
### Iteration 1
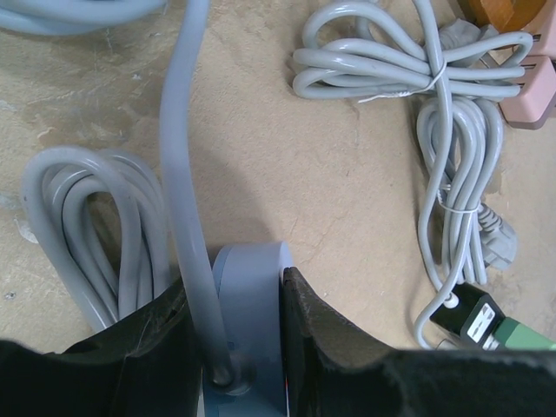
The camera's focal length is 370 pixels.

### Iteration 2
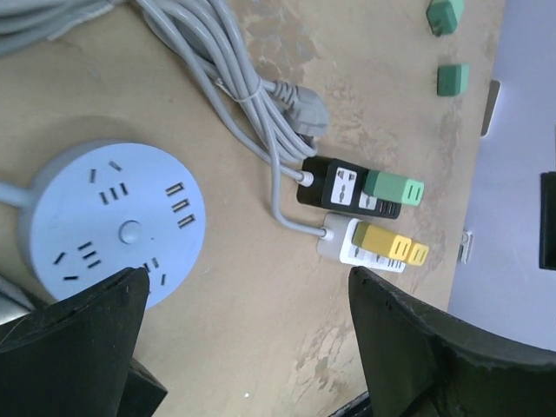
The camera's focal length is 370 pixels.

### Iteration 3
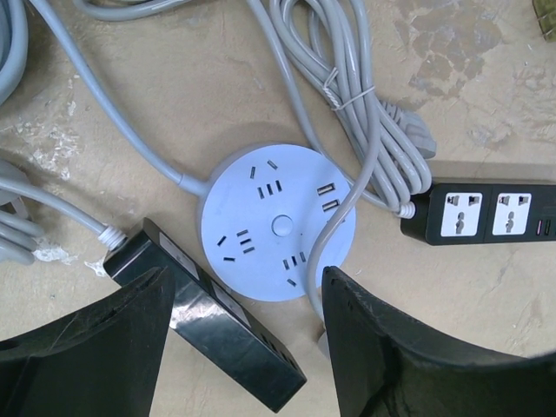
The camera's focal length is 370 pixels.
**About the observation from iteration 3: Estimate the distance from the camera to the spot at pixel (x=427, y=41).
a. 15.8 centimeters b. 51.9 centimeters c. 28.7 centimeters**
c


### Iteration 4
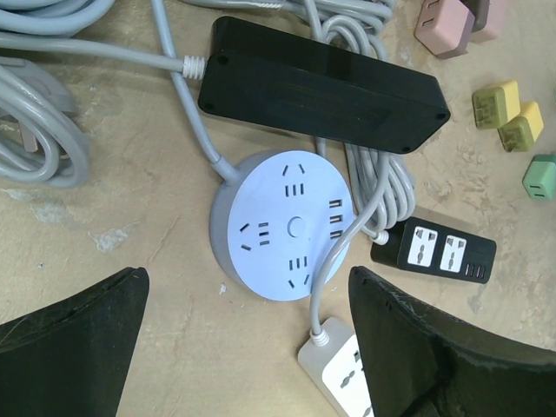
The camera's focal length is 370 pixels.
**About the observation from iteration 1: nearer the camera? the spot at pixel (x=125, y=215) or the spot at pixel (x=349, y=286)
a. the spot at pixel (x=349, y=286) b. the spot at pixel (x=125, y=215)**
b

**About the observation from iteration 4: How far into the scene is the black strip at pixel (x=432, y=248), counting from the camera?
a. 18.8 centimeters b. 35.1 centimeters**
b

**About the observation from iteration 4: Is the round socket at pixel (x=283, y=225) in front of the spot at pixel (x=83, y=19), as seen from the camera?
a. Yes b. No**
b

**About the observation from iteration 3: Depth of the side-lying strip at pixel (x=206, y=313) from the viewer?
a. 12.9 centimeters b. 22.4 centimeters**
b

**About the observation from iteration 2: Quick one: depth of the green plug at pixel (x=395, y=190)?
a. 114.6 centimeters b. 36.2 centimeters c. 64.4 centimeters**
b

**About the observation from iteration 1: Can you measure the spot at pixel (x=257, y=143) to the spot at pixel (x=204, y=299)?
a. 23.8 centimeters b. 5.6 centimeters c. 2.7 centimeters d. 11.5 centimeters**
d

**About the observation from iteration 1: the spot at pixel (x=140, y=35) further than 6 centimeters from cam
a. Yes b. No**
a

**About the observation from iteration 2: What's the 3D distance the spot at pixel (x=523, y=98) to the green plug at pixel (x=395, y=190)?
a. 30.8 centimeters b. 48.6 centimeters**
b

